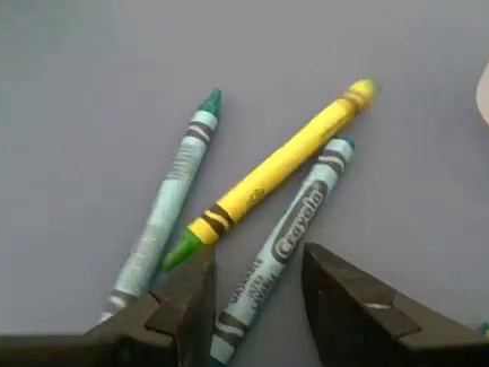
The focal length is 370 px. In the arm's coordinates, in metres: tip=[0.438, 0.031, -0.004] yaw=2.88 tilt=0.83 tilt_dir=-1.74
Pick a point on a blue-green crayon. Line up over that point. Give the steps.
Blue-green crayon: at (279, 239)
Going straight down, the gripper lands at: (263, 264)
Error right in the image ≈ 0.005 m
Error up in the image ≈ 0.006 m
Image right, in the arm's axes = (cos(yaw), sin(yaw)) = (cos(2.88), sin(2.88)) = (-0.966, 0.259)
Image up, in the arm's axes = (-sin(yaw), cos(yaw)) = (-0.259, -0.966)
Move = error right * image right + error up * image up = 0.005 * (-0.966, 0.259) + 0.006 * (-0.259, -0.966) = (-0.006, -0.005) m
Target = tip + move = (0.438, 0.031) + (-0.006, -0.005) = (0.432, 0.026) m
Distance to move = sqrt((-0.006)^2 + (-0.005)^2) = 0.008 m
Lined up before moving (within 0.02 m)? 0.008 < 0.02, so yes
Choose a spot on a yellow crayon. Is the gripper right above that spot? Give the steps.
Yellow crayon: at (270, 169)
Going straight down, the gripper lands at: (263, 264)
Error right in the image ≈ 0.003 m
Error up in the image ≈ 0.029 m
Image right, in the arm's axes = (cos(yaw), sin(yaw)) = (cos(2.88), sin(2.88)) = (-0.966, 0.259)
Image up, in the arm's axes = (-sin(yaw), cos(yaw)) = (-0.259, -0.966)
Move = error right * image right + error up * image up = 0.003 * (-0.966, 0.259) + 0.029 * (-0.259, -0.966) = (-0.010, -0.027) m
Target = tip + move = (0.438, 0.031) + (-0.010, -0.027) = (0.428, 0.004) m
Distance to move = sqrt((-0.010)^2 + (-0.027)^2) = 0.029 m
Lined up (within 0.02 m)? 0.029 >= 0.02, so no
